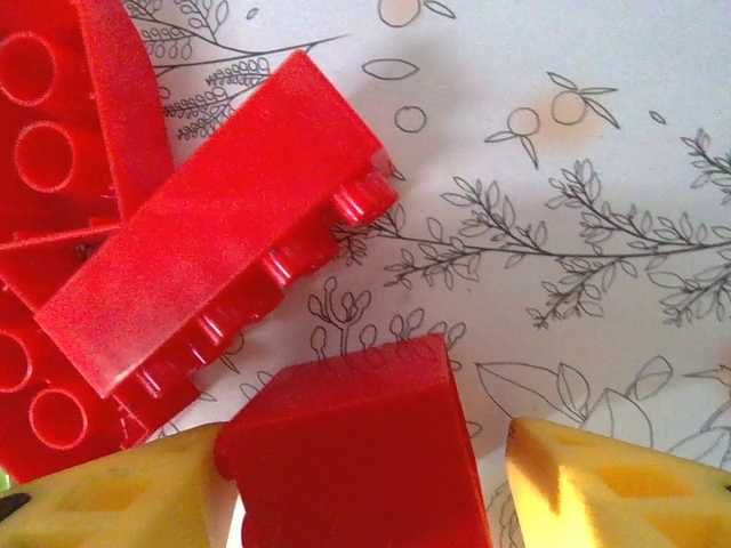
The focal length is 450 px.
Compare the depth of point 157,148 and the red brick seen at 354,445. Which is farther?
point 157,148
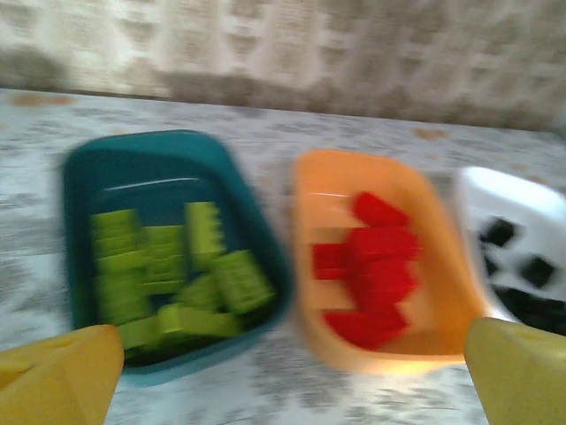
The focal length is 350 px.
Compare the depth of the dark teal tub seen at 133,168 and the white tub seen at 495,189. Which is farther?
the white tub
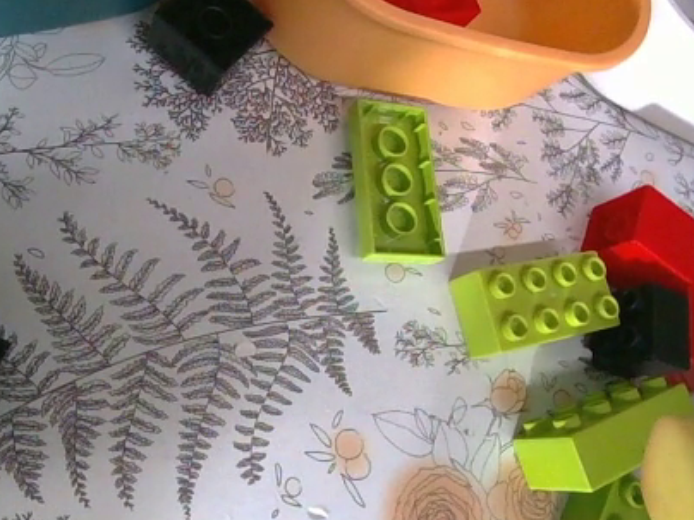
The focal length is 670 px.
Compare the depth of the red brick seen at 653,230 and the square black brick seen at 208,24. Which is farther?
the red brick
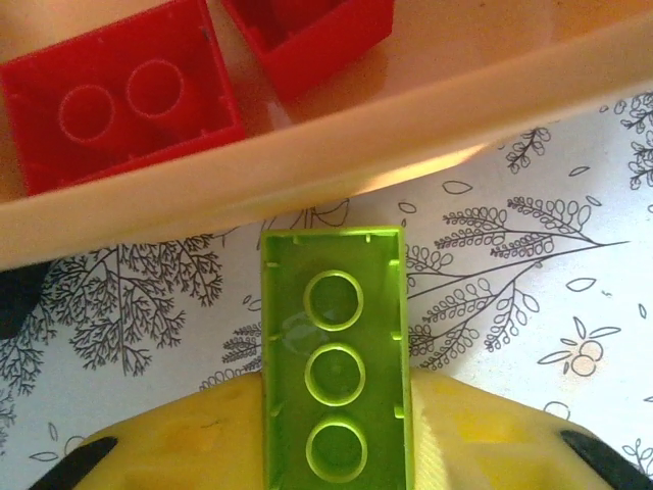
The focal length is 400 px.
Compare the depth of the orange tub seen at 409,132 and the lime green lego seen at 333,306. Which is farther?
the lime green lego
